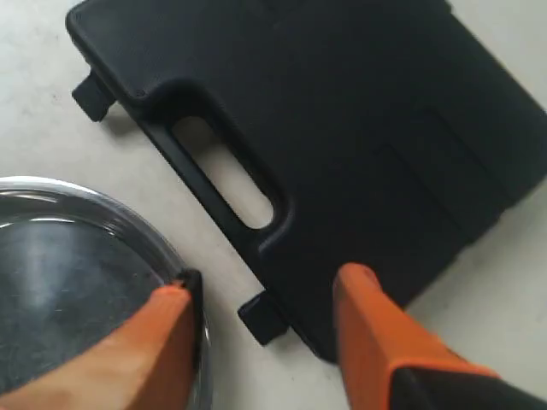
| vertical fingertip jog to the latch at x=264, y=318 in wrist frame (m; use signs: + is up) | -0.10 |
| the steel bowl at x=78, y=290 lateral position vs fingertips (m; positive means right) | -0.13 |
| end-effector offset to the closed black tool case at x=358, y=127 (m; positive means right and up and forward) | [0.06, 0.02, 0.15] |
| camera-to-latch at x=264, y=318 distance (m) | 0.26 |
